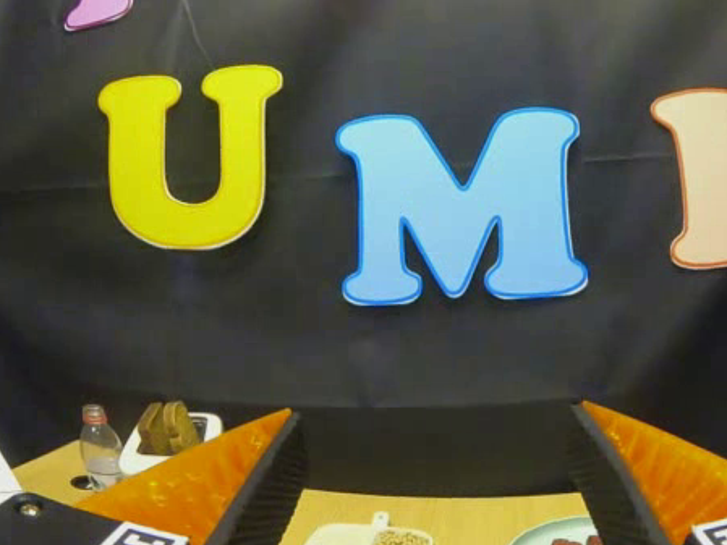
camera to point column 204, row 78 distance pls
The depth is 77.4 centimeters.
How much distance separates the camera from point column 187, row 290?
80.7 centimeters, roughly.
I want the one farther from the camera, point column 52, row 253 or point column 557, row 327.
Point column 52, row 253 is further.
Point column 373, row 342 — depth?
Estimated at 76.8 centimeters.
